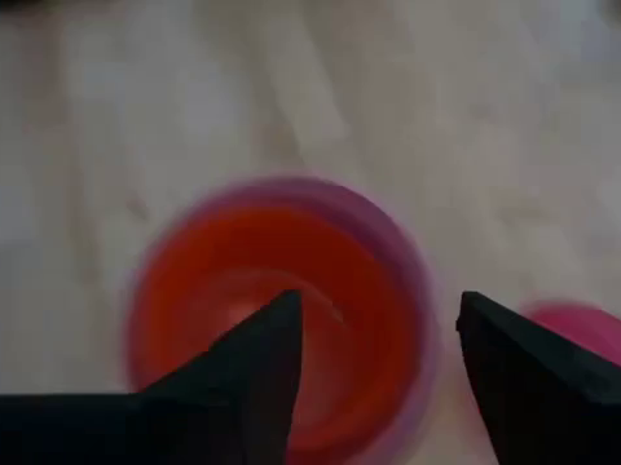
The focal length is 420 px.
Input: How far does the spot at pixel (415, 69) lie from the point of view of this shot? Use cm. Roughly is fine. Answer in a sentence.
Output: I'd estimate 36 centimetres.
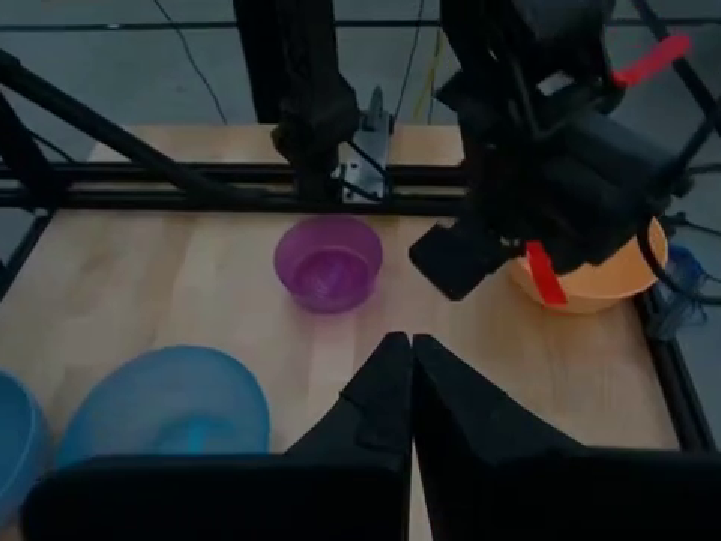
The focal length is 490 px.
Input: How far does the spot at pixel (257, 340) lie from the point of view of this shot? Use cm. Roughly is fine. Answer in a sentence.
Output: I'd estimate 52 centimetres.
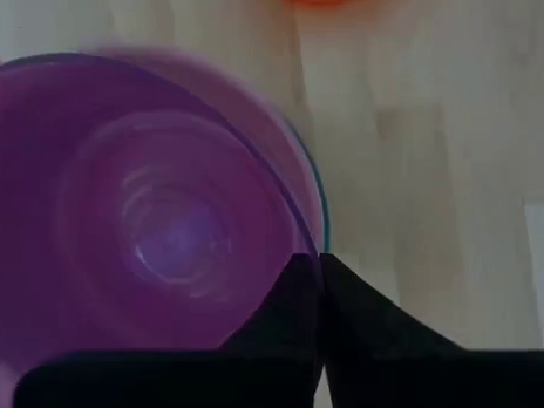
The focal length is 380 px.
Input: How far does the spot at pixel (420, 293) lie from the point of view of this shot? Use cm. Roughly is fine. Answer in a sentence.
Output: I'd estimate 24 centimetres.
